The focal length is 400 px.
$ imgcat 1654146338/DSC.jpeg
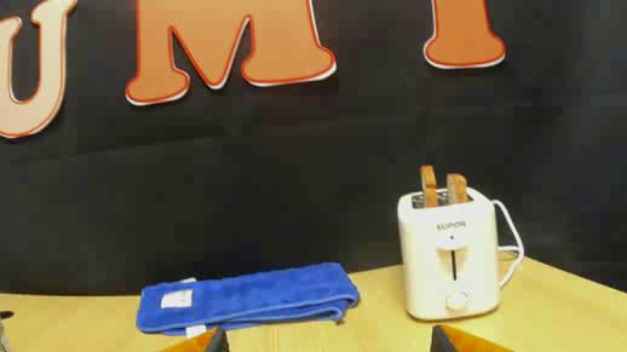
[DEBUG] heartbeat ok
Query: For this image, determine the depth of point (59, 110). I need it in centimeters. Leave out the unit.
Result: 63.7
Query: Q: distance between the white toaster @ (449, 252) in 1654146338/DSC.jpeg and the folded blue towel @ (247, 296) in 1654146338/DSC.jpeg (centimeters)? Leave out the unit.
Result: 34.3
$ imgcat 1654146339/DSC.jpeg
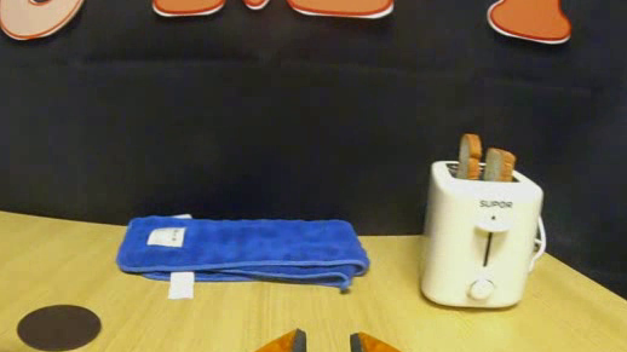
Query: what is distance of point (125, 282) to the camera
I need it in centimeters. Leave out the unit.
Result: 46.0
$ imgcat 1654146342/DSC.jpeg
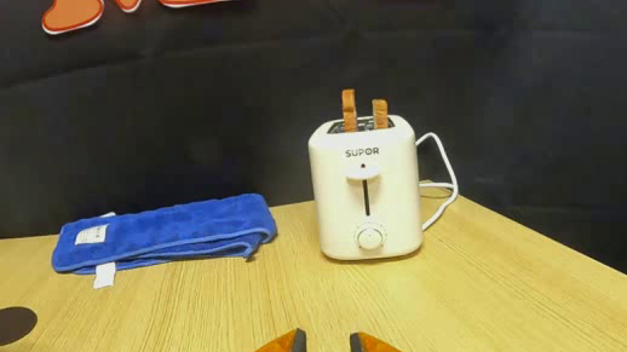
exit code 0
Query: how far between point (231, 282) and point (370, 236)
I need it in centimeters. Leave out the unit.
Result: 18.0
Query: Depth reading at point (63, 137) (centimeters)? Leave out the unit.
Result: 60.1
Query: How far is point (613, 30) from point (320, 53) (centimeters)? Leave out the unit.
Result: 54.3
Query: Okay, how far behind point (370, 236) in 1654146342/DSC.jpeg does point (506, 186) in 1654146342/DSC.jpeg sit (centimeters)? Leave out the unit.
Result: 30.4
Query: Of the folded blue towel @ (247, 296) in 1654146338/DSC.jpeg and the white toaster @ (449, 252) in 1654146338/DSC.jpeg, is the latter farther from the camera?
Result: nope
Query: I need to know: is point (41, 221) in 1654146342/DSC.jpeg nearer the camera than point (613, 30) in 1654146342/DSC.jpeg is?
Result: nope
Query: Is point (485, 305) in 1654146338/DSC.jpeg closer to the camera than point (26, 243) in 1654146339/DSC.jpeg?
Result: yep
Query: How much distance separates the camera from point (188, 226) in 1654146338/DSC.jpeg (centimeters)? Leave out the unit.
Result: 69.5
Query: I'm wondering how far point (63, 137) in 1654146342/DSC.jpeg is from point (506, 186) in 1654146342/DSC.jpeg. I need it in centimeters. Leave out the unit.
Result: 87.9
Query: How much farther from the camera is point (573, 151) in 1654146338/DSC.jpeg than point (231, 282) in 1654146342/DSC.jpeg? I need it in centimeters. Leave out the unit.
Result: 21.8
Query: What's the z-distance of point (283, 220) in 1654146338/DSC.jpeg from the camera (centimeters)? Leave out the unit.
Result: 70.3
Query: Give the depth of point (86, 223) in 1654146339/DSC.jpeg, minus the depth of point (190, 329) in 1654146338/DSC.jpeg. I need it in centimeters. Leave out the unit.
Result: 15.3
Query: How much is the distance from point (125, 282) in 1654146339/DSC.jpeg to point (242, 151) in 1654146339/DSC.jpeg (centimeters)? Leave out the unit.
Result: 30.6
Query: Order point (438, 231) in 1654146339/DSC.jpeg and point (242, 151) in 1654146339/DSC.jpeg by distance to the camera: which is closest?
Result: point (438, 231) in 1654146339/DSC.jpeg
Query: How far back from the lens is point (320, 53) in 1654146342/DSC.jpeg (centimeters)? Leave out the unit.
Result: 62.5
